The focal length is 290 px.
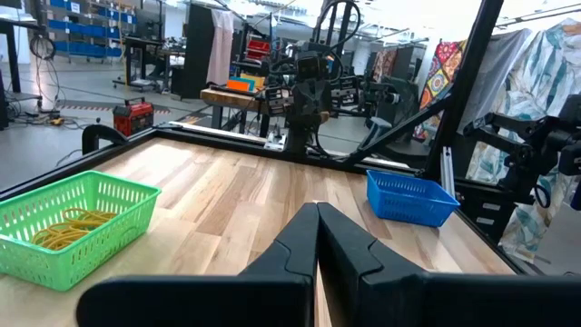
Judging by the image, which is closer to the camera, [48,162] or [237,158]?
[237,158]

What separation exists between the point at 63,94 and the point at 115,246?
16.721 feet

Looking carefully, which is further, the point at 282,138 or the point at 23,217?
the point at 282,138

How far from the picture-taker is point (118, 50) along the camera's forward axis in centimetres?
509.5

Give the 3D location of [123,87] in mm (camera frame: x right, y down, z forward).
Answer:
(-3028, -1398, 5215)

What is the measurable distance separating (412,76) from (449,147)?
14.128ft

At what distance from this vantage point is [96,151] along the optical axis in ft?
1.858

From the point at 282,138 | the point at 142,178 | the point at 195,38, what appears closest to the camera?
the point at 142,178

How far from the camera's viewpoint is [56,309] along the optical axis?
262mm

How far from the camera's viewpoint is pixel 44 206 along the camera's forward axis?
337 mm

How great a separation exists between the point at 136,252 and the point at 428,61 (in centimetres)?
501.4

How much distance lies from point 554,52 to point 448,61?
166.4 cm

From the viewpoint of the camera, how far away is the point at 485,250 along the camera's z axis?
50.4 cm

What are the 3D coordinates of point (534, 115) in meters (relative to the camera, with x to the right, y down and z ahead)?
(2.027, -0.419, 2.435)

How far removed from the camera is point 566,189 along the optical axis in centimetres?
216.9

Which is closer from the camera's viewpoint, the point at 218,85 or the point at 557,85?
the point at 218,85

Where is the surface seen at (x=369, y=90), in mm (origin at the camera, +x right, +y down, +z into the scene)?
(488, -480, 1869)

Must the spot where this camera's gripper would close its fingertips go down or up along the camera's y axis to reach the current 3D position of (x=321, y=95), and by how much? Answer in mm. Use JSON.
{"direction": "up", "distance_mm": 161}

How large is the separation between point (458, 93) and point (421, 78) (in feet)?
14.309

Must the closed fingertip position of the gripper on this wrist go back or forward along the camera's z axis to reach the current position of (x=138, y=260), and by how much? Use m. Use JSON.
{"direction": "forward", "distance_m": 0.229}

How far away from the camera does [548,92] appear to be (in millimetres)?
2338

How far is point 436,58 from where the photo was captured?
4.401 meters

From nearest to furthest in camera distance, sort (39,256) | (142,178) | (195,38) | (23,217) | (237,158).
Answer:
(39,256), (23,217), (142,178), (237,158), (195,38)

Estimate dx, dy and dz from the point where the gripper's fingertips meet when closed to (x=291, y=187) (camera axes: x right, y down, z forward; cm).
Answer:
(-1.1, 2.6, 50.9)

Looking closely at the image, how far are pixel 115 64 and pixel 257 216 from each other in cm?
618.0

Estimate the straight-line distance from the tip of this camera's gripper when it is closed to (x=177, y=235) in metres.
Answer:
0.338

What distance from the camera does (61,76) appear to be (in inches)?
186.53
